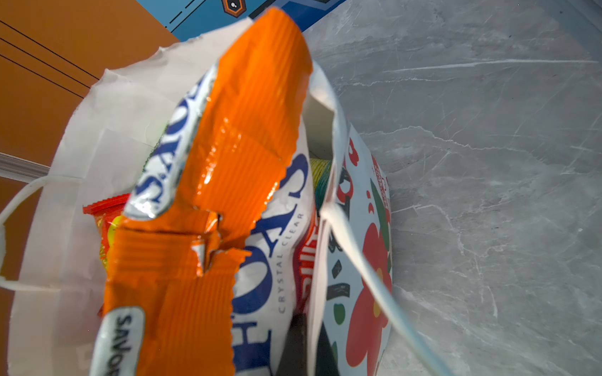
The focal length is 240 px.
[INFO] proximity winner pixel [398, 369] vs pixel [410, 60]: Pixel [398, 369]
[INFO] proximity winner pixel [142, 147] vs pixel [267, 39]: Pixel [267, 39]
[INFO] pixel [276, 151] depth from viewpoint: 72 mm
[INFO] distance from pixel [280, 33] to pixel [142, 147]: 152 mm
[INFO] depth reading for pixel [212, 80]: 62 mm
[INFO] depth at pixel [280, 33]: 66 mm
